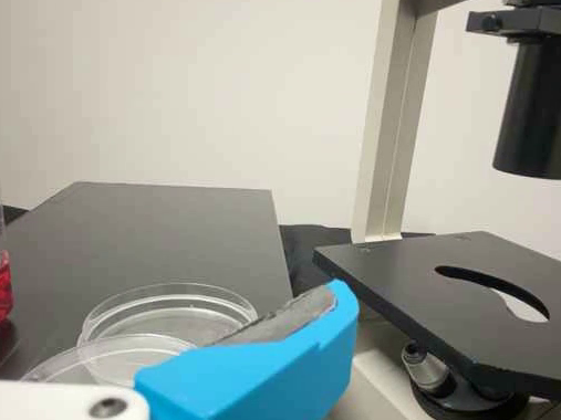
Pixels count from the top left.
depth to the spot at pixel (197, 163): 103.8 centimeters
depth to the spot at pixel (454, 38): 96.1 centimeters
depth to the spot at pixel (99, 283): 34.0 centimeters
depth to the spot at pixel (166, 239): 43.4 centimeters
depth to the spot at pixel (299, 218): 107.2 centimeters
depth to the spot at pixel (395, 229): 43.6 centimeters
